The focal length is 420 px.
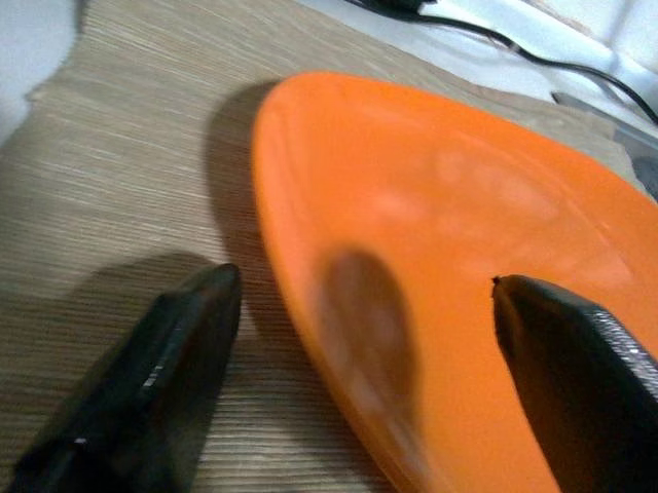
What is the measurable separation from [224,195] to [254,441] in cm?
6.6

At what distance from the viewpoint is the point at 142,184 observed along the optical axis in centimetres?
10.9

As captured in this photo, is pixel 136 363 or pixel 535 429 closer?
pixel 136 363

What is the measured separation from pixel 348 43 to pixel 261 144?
132 millimetres

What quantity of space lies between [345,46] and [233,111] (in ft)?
0.35

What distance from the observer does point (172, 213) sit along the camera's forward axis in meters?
0.11

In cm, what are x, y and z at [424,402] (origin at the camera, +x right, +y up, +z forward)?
(2.3, -3.7, 10.3)

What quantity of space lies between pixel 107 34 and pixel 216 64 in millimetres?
36

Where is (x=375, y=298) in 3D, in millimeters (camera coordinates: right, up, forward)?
(12, -13, 118)

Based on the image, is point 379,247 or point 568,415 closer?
point 568,415

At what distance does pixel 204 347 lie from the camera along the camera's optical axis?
74mm

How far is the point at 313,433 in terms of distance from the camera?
0.295 feet

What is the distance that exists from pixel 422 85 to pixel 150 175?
172 millimetres

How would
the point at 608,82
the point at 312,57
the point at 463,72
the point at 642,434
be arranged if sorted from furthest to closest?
1. the point at 608,82
2. the point at 463,72
3. the point at 312,57
4. the point at 642,434

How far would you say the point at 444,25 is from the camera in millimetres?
334

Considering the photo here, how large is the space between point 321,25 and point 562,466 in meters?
0.22

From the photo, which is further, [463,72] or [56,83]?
[463,72]

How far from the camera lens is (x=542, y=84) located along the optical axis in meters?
0.35

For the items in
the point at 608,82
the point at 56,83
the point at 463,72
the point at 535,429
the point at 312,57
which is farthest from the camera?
the point at 608,82

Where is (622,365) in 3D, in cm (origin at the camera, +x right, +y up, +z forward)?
(4.4, -1.7, 6.3)

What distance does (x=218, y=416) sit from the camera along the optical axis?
8.6 centimetres

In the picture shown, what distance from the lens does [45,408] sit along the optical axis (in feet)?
0.25

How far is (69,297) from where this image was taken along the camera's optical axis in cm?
8.6
